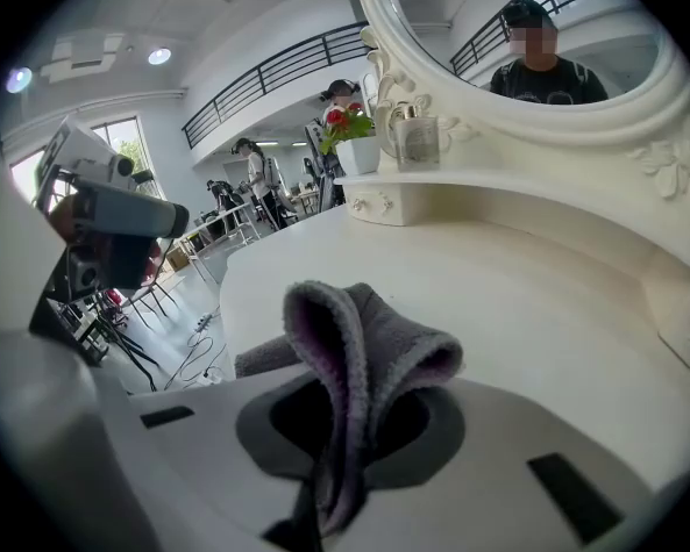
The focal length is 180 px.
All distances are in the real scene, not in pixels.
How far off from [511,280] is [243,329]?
29.3 cm

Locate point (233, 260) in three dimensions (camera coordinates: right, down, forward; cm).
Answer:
(-26.1, -3.4, 37.3)

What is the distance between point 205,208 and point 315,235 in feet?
18.876

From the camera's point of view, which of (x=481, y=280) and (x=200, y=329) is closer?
(x=481, y=280)

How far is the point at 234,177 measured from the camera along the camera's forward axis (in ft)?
13.868

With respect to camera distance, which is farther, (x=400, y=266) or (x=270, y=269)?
(x=270, y=269)

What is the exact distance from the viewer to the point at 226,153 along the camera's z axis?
3.945 metres

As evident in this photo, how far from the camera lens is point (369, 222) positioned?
343 millimetres

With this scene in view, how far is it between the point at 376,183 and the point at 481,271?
0.200m

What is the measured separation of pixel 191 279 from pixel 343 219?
3572 millimetres

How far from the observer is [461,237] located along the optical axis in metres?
0.222

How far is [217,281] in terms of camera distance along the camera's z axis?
2.222m

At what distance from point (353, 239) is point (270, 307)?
170mm

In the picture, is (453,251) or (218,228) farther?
(218,228)

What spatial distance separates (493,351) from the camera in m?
0.097

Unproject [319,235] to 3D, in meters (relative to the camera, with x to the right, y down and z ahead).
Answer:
(-0.053, -0.083, 0.351)

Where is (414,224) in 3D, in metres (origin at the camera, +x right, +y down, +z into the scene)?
(0.122, -0.090, 0.286)

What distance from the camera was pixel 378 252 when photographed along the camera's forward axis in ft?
0.788

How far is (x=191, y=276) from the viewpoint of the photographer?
9.113 ft

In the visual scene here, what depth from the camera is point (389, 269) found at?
8.07 inches

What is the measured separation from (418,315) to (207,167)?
6.313 metres

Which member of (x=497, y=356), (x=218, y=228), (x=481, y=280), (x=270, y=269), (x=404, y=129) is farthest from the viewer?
(x=218, y=228)

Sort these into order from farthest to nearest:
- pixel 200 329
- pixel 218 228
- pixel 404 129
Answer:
pixel 218 228 > pixel 200 329 > pixel 404 129
